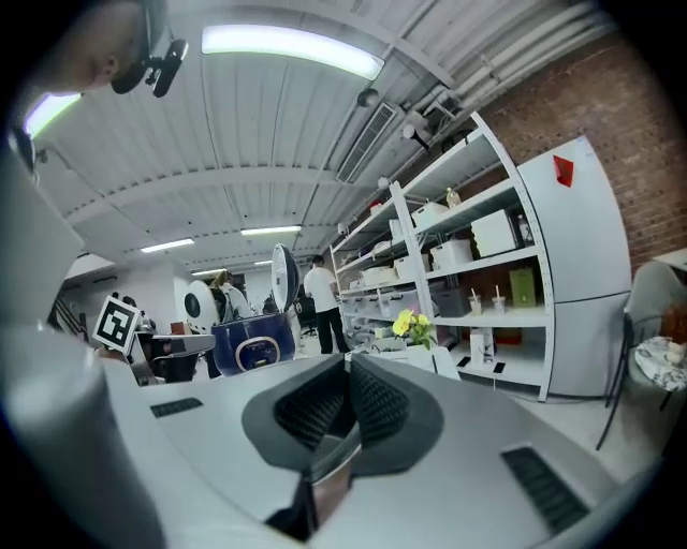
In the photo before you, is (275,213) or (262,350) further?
(275,213)

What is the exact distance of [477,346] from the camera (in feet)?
3.287

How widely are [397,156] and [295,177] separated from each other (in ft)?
4.639

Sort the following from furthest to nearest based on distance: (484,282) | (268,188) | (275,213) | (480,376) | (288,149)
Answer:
(275,213)
(268,188)
(288,149)
(484,282)
(480,376)

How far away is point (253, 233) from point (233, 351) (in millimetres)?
3047

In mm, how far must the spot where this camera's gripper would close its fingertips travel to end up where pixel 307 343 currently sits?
2912

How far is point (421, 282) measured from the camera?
1.408 meters

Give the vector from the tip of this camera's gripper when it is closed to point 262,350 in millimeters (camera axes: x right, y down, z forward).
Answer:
(-239, 163, 307)

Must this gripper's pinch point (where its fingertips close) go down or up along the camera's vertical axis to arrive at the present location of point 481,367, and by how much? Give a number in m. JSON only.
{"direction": "down", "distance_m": 0.667}

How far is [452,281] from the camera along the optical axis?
1643 millimetres

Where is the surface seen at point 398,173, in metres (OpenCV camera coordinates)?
(0.711, -1.425, 1.976)

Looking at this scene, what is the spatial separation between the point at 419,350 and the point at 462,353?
1.368m

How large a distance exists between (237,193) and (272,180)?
0.784 metres

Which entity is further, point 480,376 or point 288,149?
point 288,149

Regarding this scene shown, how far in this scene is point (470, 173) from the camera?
1172 mm

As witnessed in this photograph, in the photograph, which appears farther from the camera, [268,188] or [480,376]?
[268,188]

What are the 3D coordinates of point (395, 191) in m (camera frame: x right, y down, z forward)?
(0.485, -0.853, 1.495)

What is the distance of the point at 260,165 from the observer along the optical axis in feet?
5.889

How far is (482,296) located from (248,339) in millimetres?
1948

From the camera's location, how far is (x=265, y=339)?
425 millimetres

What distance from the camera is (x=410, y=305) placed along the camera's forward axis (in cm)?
152.2

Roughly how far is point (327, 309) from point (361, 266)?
1.003 m

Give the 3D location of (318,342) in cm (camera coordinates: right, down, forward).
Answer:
(-51.4, 118.2, 270.9)

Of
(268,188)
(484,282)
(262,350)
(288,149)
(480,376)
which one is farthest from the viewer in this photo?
(268,188)

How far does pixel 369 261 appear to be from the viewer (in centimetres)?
243.1

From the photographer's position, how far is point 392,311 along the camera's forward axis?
5.764 feet

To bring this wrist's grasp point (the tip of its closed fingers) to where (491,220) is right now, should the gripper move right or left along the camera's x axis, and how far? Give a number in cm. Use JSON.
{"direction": "right", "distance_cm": 94.0}
